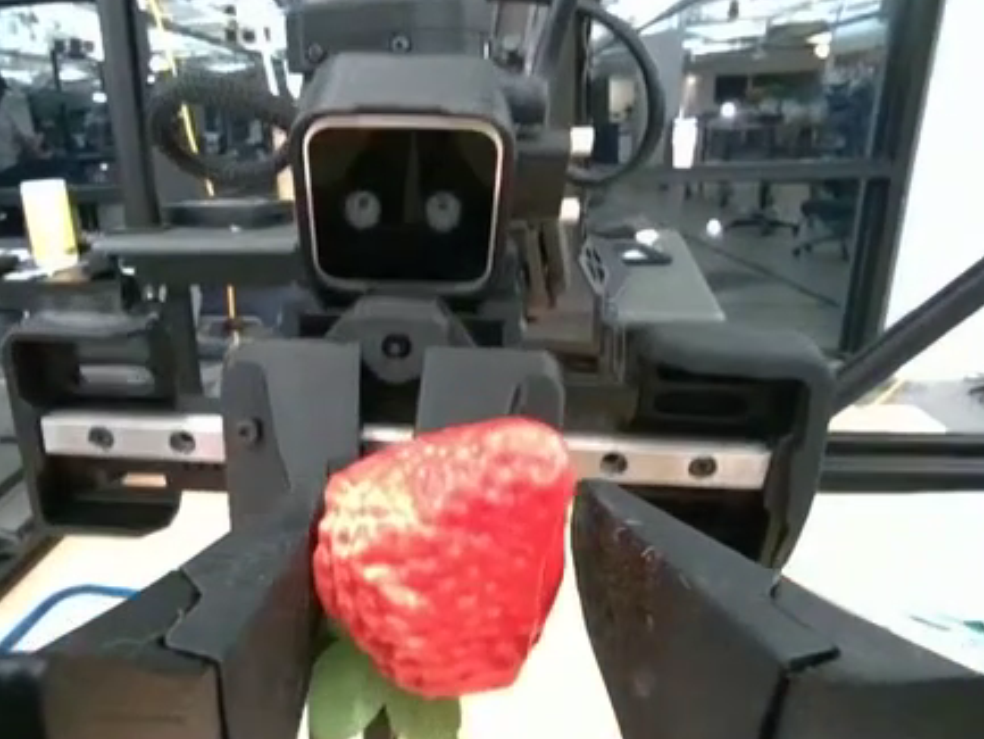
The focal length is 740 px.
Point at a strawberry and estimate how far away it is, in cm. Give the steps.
Pixel: (446, 553)
Edge pixels: (418, 693), (458, 423)
Size in the image = sqrt((458 - 418)^2 + (693 - 423)^2) = 273 px
Real size ≈ 3.4 cm
Depth = focal length * real size / size in the image = 740 * 3.4 / 273 = 9.2 cm
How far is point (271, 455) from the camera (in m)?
0.148
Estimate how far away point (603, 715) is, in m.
0.356
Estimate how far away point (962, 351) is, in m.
2.862
